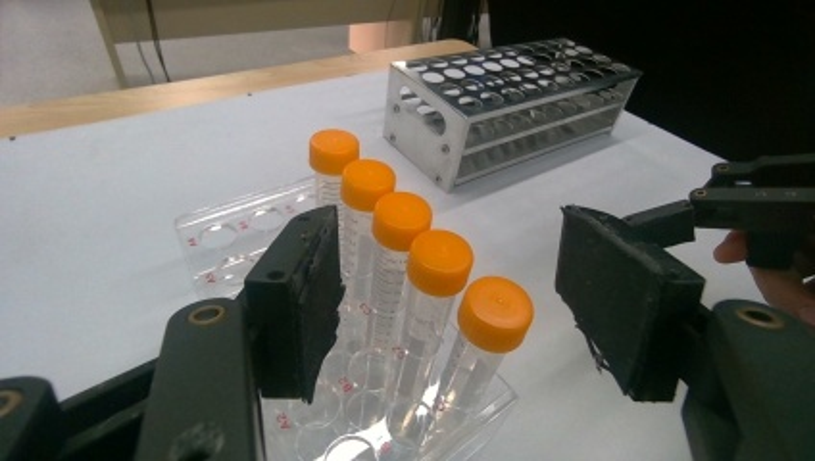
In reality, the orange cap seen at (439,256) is 1.9 cm wide.
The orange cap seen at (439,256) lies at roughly 13.2 cm from the camera.
